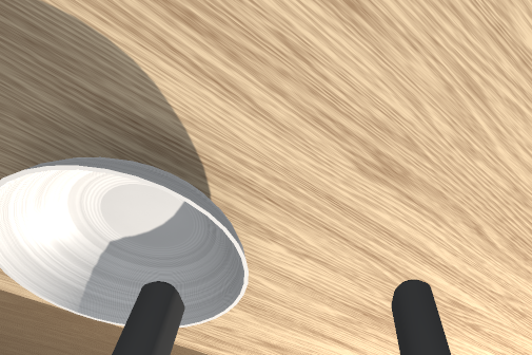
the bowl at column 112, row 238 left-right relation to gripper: left
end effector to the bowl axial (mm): 133
